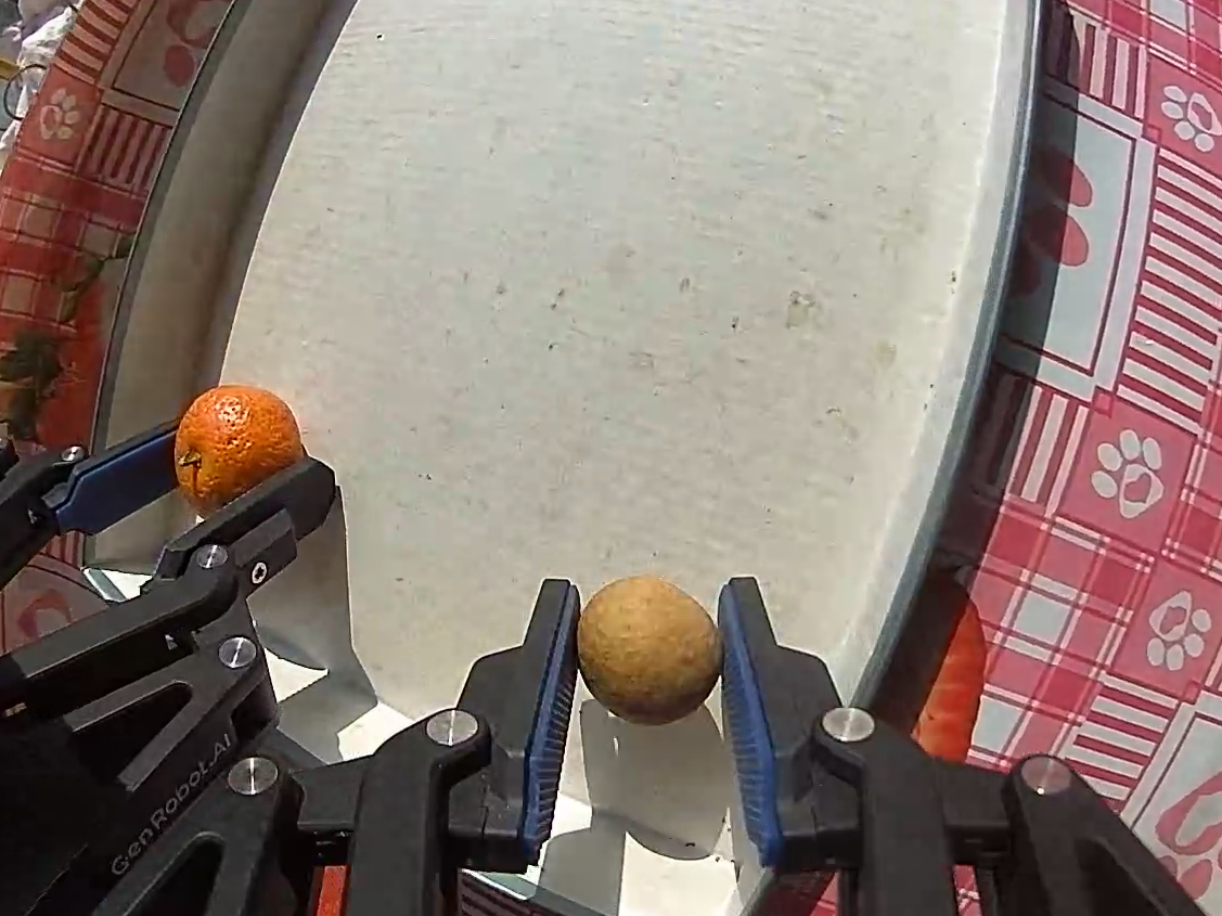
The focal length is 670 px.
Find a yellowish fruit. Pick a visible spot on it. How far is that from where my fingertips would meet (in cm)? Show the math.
Where the fingertips would meet: at (651, 616), depth ~ 12.9 cm
Yellowish fruit: at (646, 640), depth ~ 10.8 cm
Forward = object depth - fingertip depth = 10.8 - 12.9 = -2.1 cm
Right of the fingertips ~ -0.1 cm
Down from the fingertips ~ -0.2 cm
Total distance = sqrt(forward**2 + right**2 + down**2) = sqrt((-2.1)**2 + (-0.1)**2 + (-0.2)**2) = 2.1 cm
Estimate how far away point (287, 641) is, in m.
0.17
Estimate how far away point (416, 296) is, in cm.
15.6
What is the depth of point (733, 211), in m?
0.14
